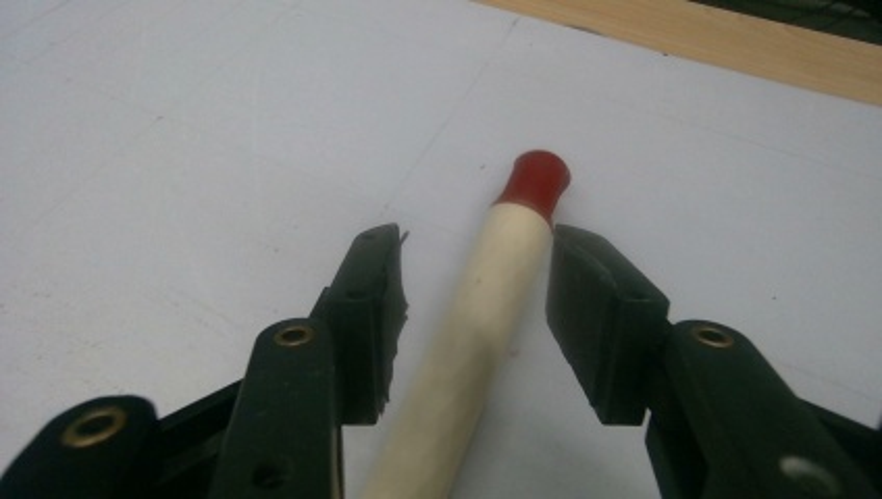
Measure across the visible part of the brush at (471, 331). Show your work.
Actual size: about 2.1 cm
Edges: (444, 319), (508, 348)
Size in the image = sqrt((508 - 444)^2 + (348 - 319)^2) = 70 px
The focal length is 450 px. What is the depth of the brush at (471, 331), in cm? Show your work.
Distance = focal length * actual size / size in the image = 450 * 2.1 / 70 = 13.5 cm
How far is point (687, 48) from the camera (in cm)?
26.6
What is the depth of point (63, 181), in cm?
18.7
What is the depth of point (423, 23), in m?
0.249
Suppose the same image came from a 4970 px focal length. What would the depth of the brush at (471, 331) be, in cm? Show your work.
Distance = focal length * actual size / size in the image = 4970 * 2.1 / 70 = 149.1 cm
